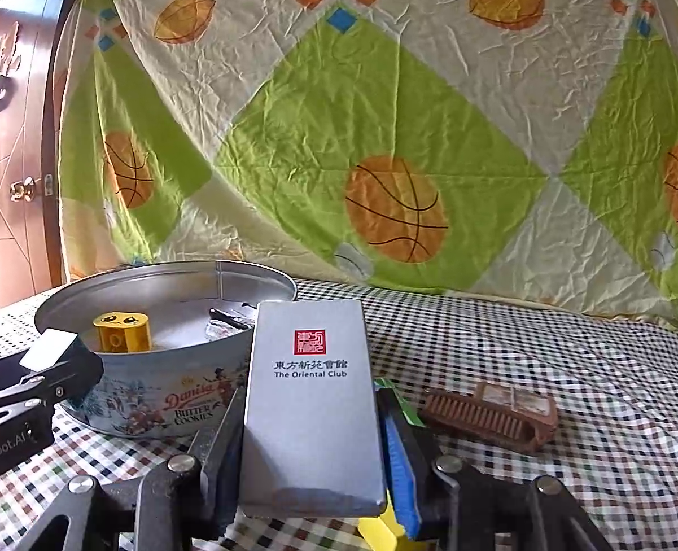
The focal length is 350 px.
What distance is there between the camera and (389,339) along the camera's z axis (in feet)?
1.250

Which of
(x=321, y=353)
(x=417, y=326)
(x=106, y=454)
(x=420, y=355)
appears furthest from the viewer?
(x=417, y=326)

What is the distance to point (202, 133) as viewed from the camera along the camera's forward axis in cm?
53.6

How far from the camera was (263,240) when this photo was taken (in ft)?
1.910

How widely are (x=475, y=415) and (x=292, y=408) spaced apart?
0.175 metres

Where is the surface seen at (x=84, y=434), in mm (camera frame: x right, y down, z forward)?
(-181, 111, 179)

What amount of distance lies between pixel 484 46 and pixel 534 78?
0.289 ft

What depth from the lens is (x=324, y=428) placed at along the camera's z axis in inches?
3.64

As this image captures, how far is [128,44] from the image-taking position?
0.515m

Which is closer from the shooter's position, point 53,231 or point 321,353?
point 321,353

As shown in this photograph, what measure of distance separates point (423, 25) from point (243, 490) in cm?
57.7

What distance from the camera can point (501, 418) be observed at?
0.210 m

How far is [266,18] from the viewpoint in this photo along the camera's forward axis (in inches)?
17.88

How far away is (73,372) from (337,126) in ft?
1.518

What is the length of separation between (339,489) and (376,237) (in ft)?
1.515

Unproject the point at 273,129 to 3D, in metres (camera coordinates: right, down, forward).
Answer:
(-0.098, -0.231, 0.505)

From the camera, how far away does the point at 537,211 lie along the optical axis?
452 mm

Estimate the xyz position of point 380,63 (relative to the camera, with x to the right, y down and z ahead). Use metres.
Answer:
(0.067, -0.316, 0.445)

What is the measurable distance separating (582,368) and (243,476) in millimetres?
383

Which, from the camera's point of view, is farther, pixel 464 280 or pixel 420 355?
pixel 464 280

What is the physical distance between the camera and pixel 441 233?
1.628 feet

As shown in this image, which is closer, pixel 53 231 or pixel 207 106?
pixel 207 106

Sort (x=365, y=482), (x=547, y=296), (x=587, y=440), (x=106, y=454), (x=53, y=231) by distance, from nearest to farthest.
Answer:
(x=365, y=482)
(x=106, y=454)
(x=587, y=440)
(x=547, y=296)
(x=53, y=231)
